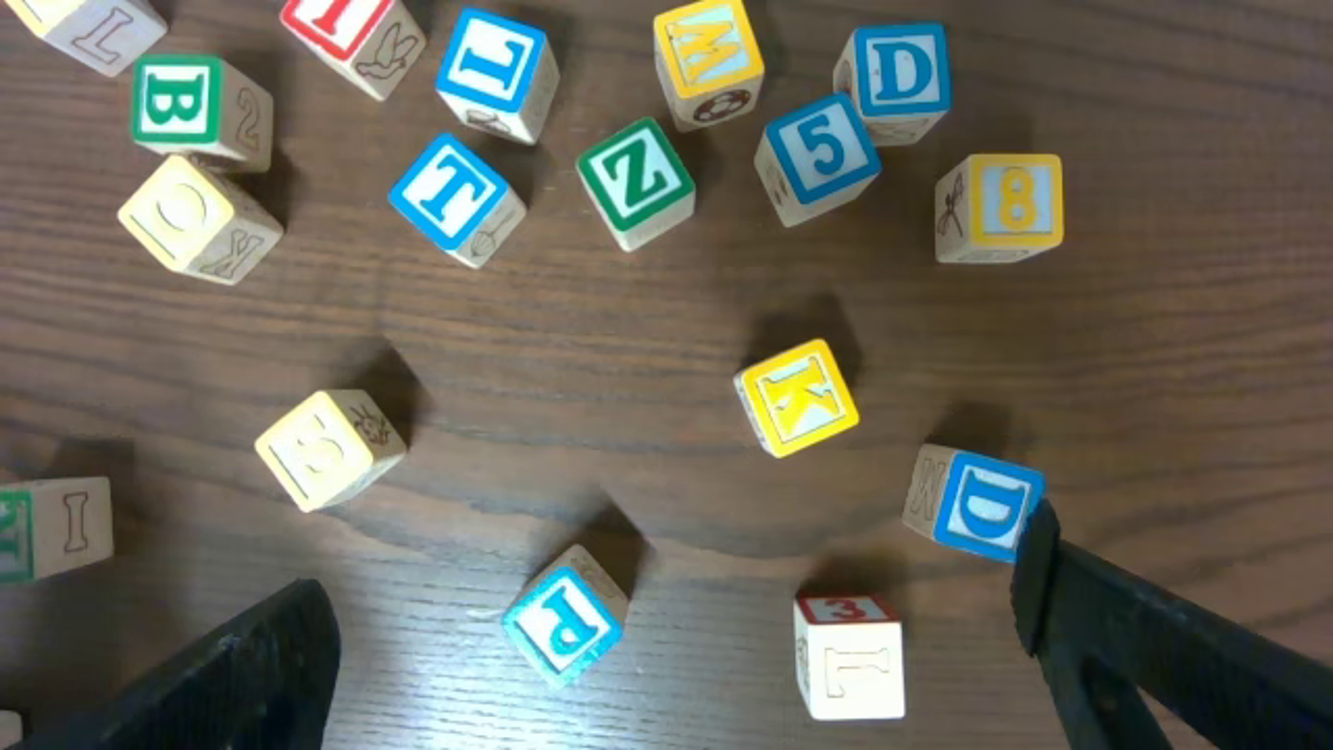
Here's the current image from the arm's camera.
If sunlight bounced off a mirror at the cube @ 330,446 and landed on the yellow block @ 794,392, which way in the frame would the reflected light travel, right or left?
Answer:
right
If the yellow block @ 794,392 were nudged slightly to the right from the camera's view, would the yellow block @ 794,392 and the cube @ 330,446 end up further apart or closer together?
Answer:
further apart
